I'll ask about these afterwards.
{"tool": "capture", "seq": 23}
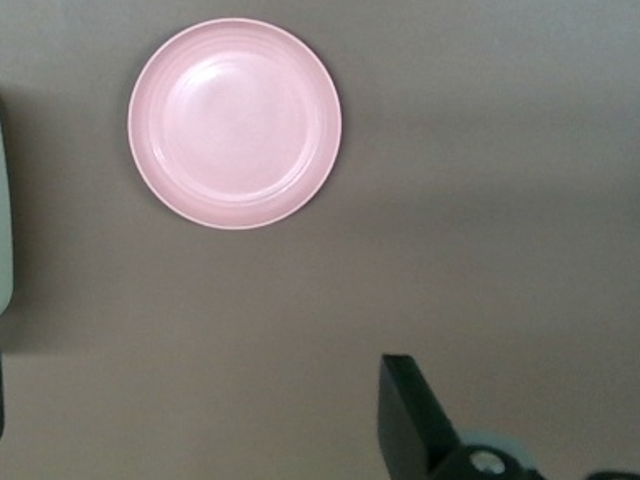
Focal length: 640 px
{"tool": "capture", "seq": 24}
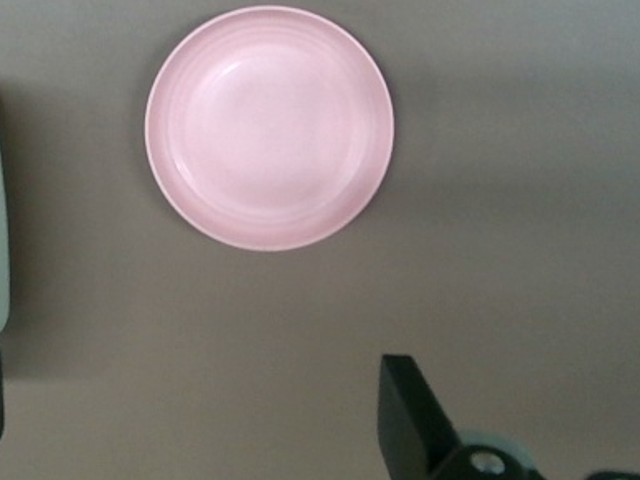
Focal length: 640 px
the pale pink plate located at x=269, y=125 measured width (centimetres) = 20.1
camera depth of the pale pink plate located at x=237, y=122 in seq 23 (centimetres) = 61.6
